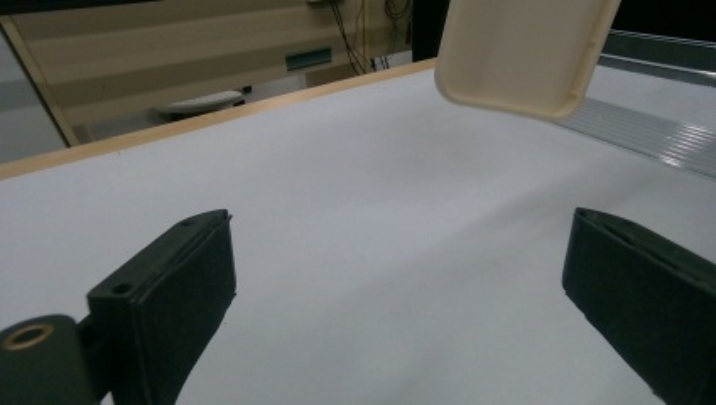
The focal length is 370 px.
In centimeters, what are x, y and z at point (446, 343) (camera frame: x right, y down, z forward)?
(4.2, 6.7, 17.2)

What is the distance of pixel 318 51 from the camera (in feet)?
5.013

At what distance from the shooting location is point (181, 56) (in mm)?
1257

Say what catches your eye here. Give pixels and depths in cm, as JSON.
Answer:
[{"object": "rack", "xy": [642, 134], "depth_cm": 33.9}]

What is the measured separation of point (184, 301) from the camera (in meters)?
0.070

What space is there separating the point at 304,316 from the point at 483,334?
8.9 centimetres

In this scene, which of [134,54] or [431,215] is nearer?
[431,215]

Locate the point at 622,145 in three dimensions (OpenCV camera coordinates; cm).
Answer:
(23.6, -5.0, 32.3)

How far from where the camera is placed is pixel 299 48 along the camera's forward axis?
147.4 cm

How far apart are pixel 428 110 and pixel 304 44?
4.040 feet

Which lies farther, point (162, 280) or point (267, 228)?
point (267, 228)

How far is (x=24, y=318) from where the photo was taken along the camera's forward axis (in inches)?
7.55

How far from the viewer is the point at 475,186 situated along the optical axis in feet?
0.917

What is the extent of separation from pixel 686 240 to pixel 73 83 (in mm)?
1468

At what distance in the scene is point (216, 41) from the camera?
1.293 meters

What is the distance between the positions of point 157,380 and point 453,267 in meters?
0.174

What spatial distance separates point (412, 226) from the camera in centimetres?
24.3

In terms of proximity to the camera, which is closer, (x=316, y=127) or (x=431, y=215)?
(x=431, y=215)
